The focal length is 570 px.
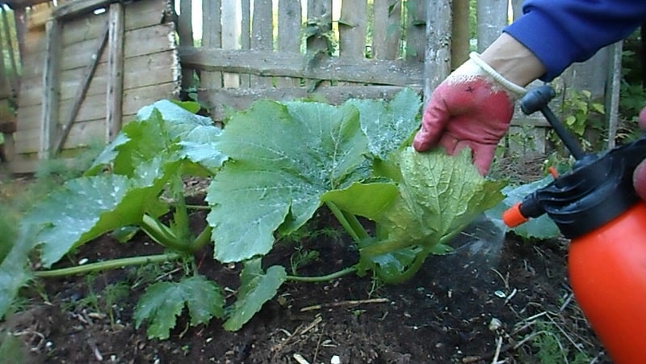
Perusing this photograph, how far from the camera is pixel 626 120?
2.89 m

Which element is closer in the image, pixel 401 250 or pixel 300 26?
pixel 401 250

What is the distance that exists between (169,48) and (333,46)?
126cm

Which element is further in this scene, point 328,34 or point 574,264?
point 328,34

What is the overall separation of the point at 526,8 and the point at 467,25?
1.99 m

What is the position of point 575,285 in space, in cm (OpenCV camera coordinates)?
(37, 15, 83)

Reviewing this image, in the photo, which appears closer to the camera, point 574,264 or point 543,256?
point 574,264

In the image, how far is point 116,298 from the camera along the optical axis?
1.20 metres

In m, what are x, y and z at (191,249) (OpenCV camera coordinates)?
(-0.29, 0.15, 1.27)

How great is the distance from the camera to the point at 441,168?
38.5 inches

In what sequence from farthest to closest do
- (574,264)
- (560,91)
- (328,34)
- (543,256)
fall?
(328,34) > (560,91) > (543,256) > (574,264)

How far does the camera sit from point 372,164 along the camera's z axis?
1.13 metres

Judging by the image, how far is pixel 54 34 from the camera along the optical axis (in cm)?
473

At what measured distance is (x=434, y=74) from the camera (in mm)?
2916

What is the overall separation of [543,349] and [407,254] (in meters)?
0.31

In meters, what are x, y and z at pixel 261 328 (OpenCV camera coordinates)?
(-0.12, 0.28, 1.08)

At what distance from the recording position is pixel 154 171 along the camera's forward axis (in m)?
1.06

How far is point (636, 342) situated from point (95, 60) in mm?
4377

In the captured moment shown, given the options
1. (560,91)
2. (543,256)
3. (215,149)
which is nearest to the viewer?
(215,149)

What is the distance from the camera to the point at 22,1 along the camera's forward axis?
4883mm

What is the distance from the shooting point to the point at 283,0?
3.50 meters

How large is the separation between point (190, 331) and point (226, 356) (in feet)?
0.36

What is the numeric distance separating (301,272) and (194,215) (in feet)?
1.50
